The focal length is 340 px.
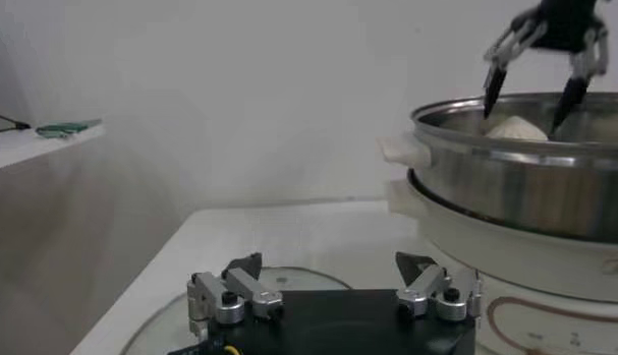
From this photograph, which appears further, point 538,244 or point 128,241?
point 128,241

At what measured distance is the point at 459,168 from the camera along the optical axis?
0.288 m

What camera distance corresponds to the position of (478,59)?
60.6 cm

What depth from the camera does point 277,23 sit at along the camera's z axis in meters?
0.604

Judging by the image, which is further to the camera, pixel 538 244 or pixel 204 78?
pixel 204 78

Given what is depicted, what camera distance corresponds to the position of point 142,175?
2.355 ft

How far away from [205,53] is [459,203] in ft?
1.750

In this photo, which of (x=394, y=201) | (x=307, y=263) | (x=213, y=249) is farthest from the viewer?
(x=213, y=249)

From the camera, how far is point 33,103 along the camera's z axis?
0.678 m

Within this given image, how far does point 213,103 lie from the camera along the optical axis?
2.162 feet

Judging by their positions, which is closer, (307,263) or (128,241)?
(307,263)

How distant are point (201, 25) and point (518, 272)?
616 millimetres

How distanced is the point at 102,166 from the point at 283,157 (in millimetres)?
392

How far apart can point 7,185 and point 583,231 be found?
1.003 metres

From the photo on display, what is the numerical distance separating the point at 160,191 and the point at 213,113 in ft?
0.709

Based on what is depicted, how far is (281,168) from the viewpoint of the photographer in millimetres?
698

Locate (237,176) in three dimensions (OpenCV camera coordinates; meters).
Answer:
(-0.150, -0.002, 0.708)

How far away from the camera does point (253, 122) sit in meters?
0.668

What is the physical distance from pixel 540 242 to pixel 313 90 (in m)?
0.477

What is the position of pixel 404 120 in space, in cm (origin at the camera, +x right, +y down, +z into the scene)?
(18.7, -11.1, 65.1)

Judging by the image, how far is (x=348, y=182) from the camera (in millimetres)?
700

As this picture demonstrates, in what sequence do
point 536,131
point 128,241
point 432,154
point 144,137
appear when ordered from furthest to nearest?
point 128,241 → point 144,137 → point 536,131 → point 432,154

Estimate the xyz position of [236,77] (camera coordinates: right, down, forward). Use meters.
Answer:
(-0.138, -0.190, 0.641)
